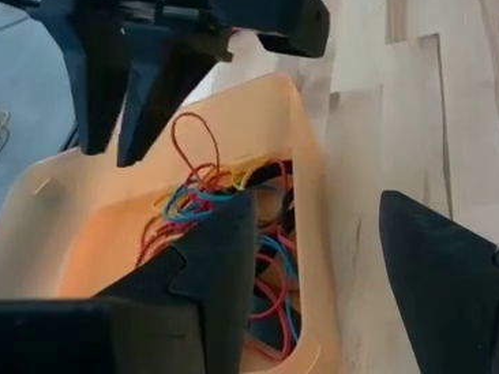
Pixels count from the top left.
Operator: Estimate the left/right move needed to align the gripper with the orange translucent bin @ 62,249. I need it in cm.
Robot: Roughly 19.9 cm to the left.
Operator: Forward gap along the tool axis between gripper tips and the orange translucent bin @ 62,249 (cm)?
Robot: Around 22.5 cm forward.
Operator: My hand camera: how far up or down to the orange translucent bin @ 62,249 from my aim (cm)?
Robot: 16.9 cm down in the tool frame.
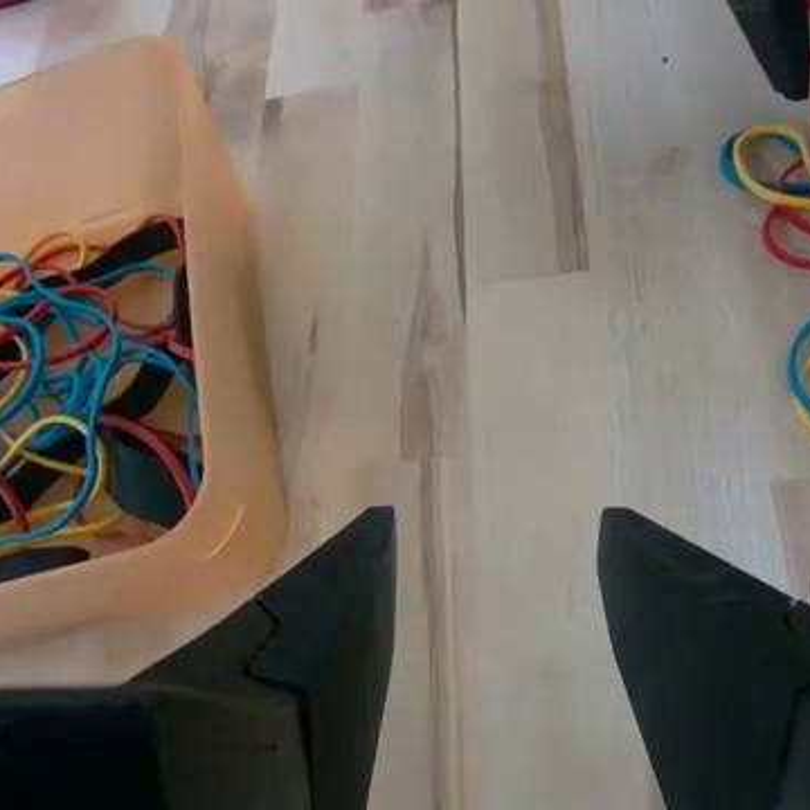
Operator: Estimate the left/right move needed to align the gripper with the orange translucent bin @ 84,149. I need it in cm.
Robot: Roughly 14.2 cm to the left.
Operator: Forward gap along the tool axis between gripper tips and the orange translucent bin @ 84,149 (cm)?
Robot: Around 19.3 cm forward.
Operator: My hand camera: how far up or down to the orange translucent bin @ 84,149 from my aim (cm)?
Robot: 5.5 cm up in the tool frame.
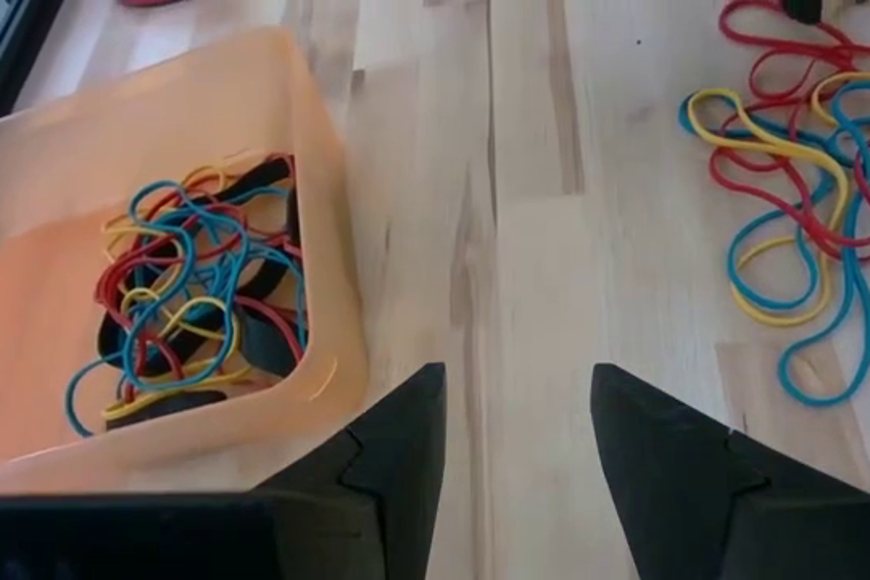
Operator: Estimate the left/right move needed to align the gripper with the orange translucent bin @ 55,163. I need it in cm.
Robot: Roughly 24.2 cm to the left.
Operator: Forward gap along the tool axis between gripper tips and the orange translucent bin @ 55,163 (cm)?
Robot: Around 19.5 cm forward.
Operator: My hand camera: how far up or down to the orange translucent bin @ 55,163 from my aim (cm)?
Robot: 2.6 cm up in the tool frame.
